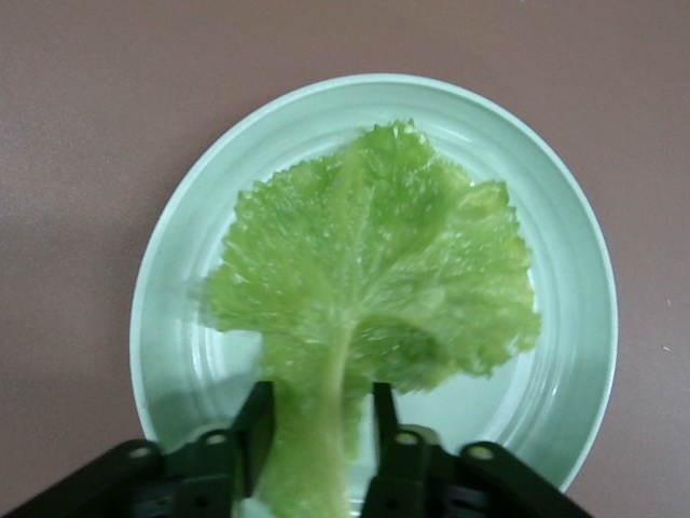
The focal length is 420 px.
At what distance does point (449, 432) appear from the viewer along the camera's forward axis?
182mm

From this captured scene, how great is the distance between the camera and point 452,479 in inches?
4.23

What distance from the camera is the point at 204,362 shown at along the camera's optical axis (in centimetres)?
15.0

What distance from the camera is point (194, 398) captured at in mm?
147

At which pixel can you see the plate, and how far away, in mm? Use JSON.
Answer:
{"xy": [561, 357], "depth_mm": 192}

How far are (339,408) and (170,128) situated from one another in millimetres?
124

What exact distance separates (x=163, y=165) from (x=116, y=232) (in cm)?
3.1

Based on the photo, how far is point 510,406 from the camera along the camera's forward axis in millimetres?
189

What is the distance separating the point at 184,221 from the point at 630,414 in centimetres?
23.5

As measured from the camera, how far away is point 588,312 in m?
0.189

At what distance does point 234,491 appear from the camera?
103 mm

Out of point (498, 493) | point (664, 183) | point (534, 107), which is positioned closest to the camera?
point (498, 493)

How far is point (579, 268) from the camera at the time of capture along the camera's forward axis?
0.189m

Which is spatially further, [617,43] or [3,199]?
[617,43]

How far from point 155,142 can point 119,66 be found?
0.103 ft

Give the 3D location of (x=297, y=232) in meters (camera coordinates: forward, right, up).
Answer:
(0.147, -0.018, 0.011)

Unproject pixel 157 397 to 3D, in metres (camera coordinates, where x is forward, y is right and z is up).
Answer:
(0.136, -0.063, -0.044)

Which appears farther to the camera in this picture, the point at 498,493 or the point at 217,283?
the point at 217,283
